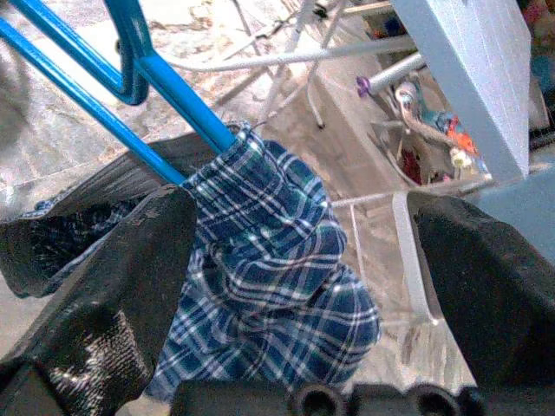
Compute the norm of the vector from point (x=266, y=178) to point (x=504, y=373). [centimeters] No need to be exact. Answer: 12 centimeters
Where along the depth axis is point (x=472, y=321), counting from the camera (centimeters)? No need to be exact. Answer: 8 centimeters
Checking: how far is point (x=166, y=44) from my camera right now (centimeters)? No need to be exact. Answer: 105 centimeters
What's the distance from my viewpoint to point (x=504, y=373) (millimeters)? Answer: 67 millimeters
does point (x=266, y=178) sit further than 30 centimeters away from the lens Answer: No
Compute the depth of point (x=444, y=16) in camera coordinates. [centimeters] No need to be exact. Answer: 49 centimeters
